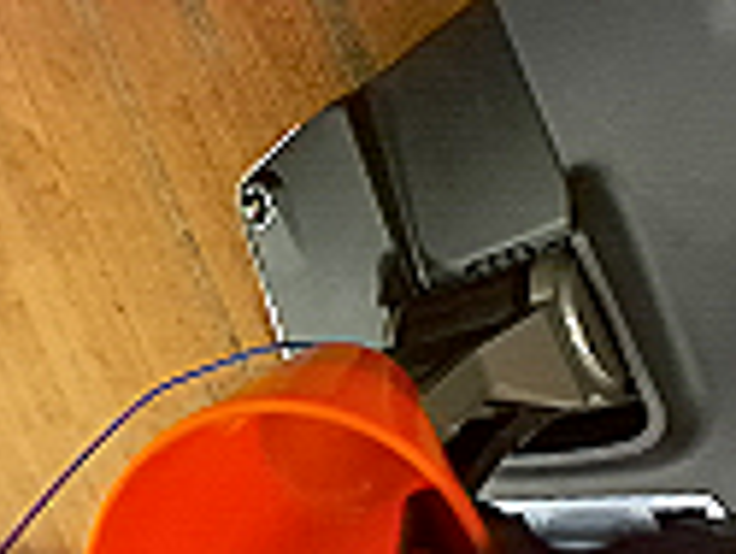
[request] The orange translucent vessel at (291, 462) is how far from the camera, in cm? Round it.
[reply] 18
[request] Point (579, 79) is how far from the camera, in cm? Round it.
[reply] 43
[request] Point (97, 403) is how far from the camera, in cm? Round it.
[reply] 178
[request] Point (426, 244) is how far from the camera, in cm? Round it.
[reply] 58
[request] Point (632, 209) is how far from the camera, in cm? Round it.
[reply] 42
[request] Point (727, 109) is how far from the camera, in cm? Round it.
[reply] 38
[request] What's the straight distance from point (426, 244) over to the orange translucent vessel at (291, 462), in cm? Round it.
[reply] 42
